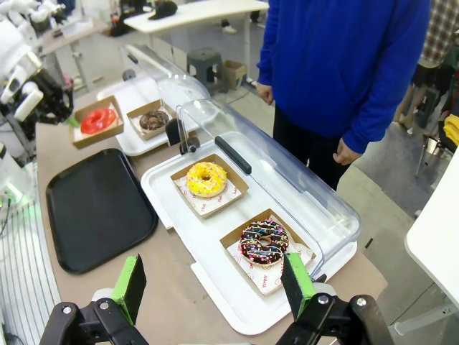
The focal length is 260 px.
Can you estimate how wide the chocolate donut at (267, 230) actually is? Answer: 3.7 inches.
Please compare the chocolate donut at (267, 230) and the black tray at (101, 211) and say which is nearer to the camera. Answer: The chocolate donut.
